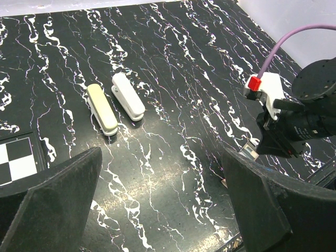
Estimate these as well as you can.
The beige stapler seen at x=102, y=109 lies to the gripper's left.
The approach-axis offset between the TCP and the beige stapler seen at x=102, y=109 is 20 cm.
